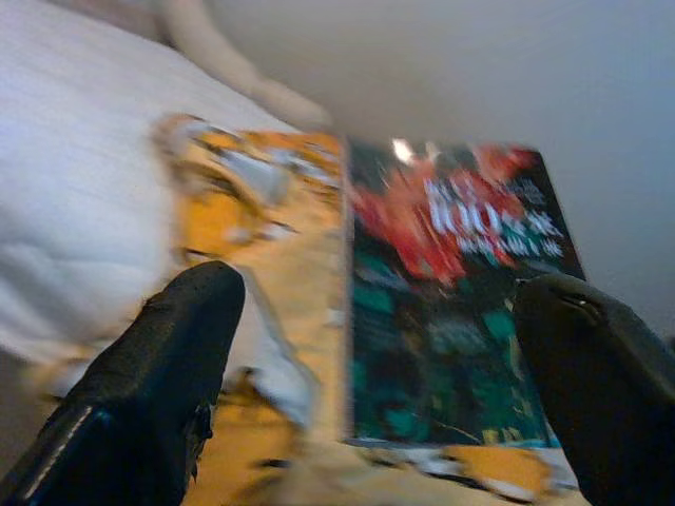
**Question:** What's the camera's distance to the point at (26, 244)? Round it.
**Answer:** 0.44m

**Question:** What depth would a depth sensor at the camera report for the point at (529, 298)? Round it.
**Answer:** 0.10m

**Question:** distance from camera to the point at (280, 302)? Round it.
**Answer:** 0.44m

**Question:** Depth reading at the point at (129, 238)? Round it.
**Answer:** 0.49m

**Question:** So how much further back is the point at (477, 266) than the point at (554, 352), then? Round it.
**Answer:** 0.16m

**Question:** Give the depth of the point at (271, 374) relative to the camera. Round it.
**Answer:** 0.38m

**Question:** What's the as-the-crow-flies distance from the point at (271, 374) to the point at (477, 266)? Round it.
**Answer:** 0.22m

